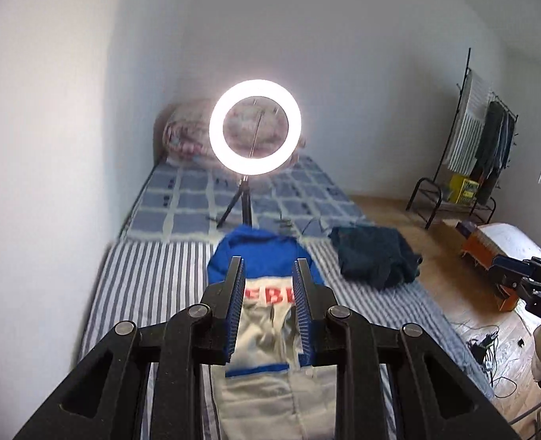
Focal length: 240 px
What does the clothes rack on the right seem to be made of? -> It seems to be made of dark metal tubing.
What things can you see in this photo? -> There are black gripper fingers, a lit ring light on a tripod, beds with patterned covers, some clothes, a clothes rack and some cables.
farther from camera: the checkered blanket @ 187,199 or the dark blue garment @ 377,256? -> the checkered blanket
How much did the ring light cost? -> I can't tell what the ring light cost from a photo.
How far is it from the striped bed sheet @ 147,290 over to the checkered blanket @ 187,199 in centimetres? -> 50.0 cm
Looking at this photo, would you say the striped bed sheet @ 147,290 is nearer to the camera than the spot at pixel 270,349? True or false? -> false
